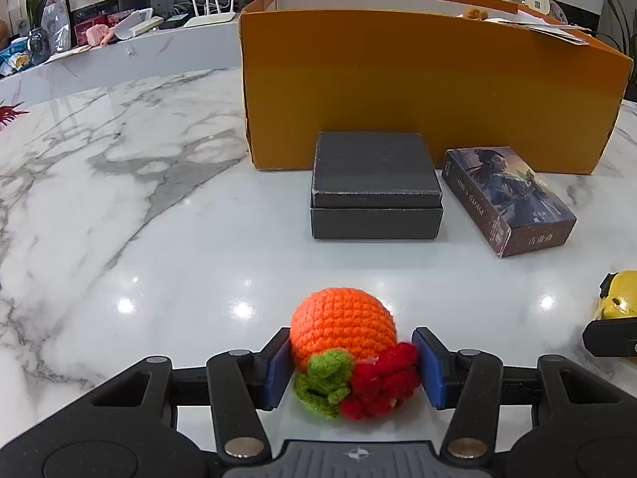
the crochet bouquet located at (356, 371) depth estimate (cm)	11.9
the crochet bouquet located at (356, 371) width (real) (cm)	4.1
